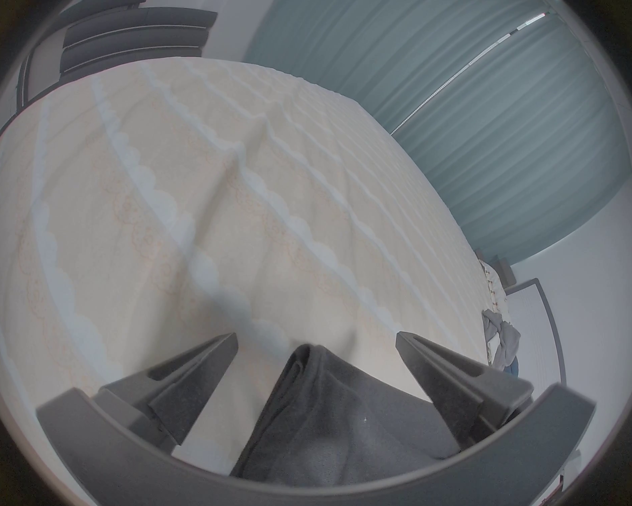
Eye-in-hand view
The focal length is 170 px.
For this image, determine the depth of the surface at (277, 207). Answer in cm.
13.6
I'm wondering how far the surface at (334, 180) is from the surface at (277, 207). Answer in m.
0.102
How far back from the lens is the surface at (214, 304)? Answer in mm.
83
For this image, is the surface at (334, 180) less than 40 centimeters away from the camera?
Yes
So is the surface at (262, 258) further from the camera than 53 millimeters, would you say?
Yes
